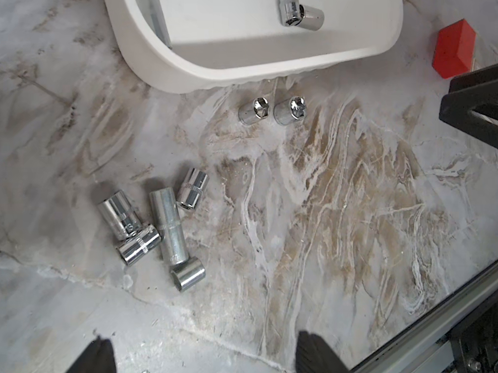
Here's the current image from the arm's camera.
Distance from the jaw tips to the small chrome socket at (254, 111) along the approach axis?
18.3 cm

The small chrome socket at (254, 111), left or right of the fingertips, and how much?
right 3.6 cm

